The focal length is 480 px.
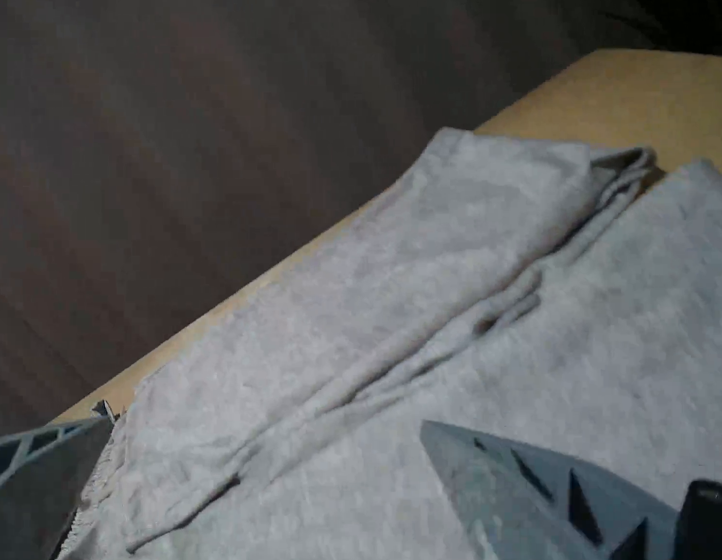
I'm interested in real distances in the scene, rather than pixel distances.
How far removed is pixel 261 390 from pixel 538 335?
19.7 centimetres

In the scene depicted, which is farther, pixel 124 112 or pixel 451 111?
pixel 451 111

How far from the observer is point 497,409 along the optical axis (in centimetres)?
22.3

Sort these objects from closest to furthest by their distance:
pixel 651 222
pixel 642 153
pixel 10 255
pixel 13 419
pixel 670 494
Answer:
pixel 670 494, pixel 651 222, pixel 642 153, pixel 10 255, pixel 13 419

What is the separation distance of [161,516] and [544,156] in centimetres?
38.1

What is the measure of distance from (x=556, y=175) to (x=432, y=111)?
2.391 feet

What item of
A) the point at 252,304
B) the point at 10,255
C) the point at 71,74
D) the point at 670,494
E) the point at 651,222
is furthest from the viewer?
the point at 10,255

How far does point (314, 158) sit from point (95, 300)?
2.002 feet

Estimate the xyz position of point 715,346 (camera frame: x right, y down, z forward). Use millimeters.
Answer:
(152, 27, 201)

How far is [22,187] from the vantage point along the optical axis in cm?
88.4

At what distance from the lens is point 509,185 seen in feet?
1.268

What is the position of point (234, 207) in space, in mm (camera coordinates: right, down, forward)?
(-270, -161, 1015)

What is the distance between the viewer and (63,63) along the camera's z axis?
816 mm

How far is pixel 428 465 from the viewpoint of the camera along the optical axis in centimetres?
22.0

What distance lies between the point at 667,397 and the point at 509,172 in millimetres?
241

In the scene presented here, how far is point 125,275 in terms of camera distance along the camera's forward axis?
1014mm

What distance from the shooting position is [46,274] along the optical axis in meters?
0.969

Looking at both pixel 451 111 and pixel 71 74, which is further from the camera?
pixel 451 111

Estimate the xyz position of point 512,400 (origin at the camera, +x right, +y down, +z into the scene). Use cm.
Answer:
(7.0, 5.5, 22.3)

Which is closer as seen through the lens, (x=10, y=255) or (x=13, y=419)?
(x=10, y=255)

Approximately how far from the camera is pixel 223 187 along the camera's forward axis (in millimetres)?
990

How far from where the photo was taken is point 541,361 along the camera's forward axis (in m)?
0.226

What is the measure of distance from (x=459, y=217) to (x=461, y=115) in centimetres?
73.3
